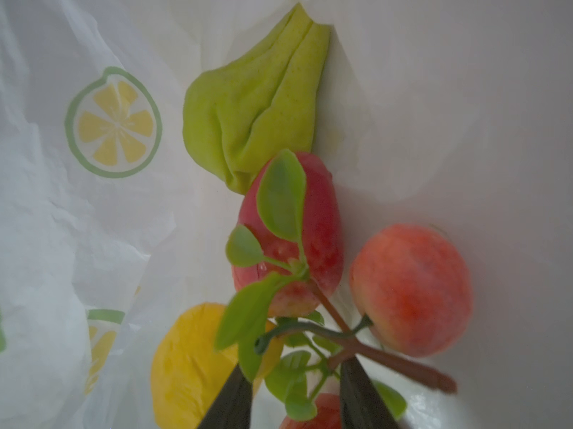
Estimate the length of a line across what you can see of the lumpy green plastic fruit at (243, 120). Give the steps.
Physical span ≈ 7.7 cm
Opposite edges: (192, 158), (323, 63)
Span in the image = √((323 − 192)² + (158 − 63)²) = 162 px
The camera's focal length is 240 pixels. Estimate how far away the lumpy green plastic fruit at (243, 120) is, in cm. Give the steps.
Depth = focal length × physical span ÷ span in the image = 240 × 7.7 ÷ 162 = 11.4 cm
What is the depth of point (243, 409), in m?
0.07
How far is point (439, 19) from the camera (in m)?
0.08
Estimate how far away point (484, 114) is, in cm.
7.2
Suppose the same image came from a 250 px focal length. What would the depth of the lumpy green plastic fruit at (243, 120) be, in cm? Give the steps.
Depth = focal length × physical span ÷ span in the image = 250 × 7.7 ÷ 162 = 11.9 cm
